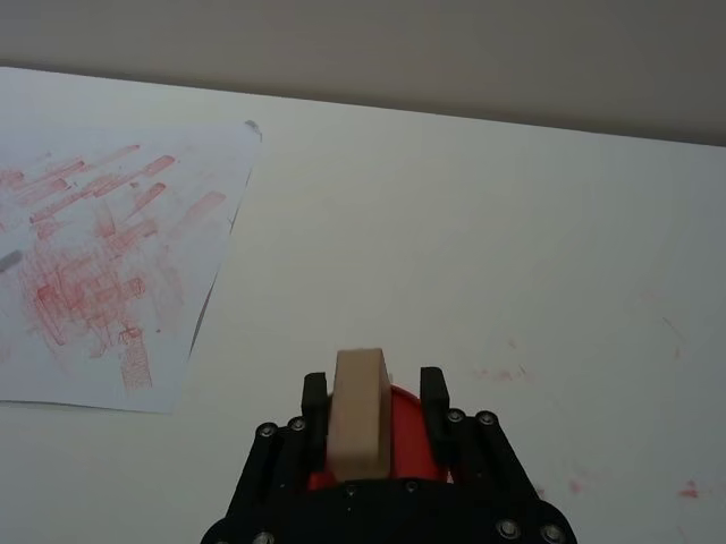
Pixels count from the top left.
**Question:** Estimate the camera's range to the stamp near (x=360, y=411).
A. 5.8 inches
B. 9.2 inches
**Answer:** A

**Question:** For this image, is the point at (x=525, y=439) less than 20 inches away from the camera?
A. Yes
B. No
**Answer:** A

**Question:** What is the Euclidean distance between the point at (x=615, y=450) and the stamp near (x=360, y=411)?
A. 13.3 inches
B. 8.0 inches
C. 4.8 inches
D. 2.9 inches
**Answer:** C

**Question:** From where this photo was taken, how far away is the point at (x=677, y=444)?
A. 7.5 inches
B. 3.9 inches
C. 14.3 inches
**Answer:** A

